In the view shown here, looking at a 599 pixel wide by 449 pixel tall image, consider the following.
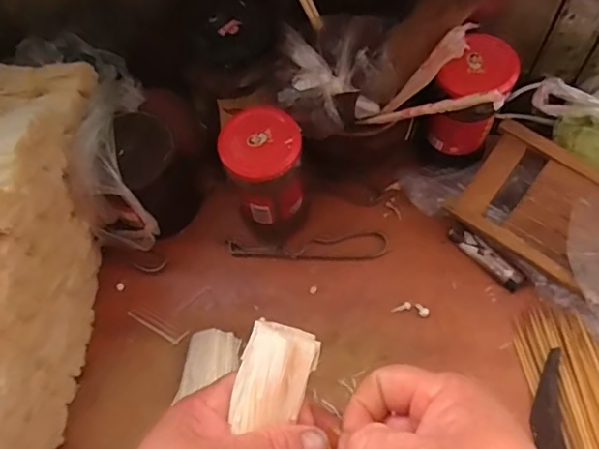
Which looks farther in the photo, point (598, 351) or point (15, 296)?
point (598, 351)

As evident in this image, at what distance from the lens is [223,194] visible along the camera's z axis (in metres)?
0.56

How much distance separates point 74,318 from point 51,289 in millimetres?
52

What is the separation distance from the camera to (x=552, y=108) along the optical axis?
1.536ft

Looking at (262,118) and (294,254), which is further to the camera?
(294,254)

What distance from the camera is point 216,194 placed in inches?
22.01

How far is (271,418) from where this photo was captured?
0.927 ft

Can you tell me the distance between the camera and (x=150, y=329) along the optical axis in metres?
0.52

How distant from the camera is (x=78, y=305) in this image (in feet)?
1.60

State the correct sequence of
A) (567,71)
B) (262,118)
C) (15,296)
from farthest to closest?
(567,71) → (262,118) → (15,296)

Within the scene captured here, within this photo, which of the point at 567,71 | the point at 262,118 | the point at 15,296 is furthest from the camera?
the point at 567,71

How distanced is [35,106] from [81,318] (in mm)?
185

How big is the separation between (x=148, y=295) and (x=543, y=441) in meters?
0.36

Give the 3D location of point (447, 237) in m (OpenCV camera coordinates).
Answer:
(0.139, 0.012, 0.533)

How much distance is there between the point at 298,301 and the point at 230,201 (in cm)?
12.0

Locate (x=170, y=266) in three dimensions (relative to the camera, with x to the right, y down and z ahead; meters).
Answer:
(-0.124, 0.040, 0.539)

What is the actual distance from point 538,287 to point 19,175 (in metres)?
0.43

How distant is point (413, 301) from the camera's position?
509mm

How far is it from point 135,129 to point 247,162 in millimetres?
126

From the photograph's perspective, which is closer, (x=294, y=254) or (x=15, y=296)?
(x=15, y=296)

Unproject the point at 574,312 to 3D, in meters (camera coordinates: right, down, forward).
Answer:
(0.234, 0.075, 0.487)

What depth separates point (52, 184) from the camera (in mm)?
427

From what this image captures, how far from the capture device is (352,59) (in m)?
0.44
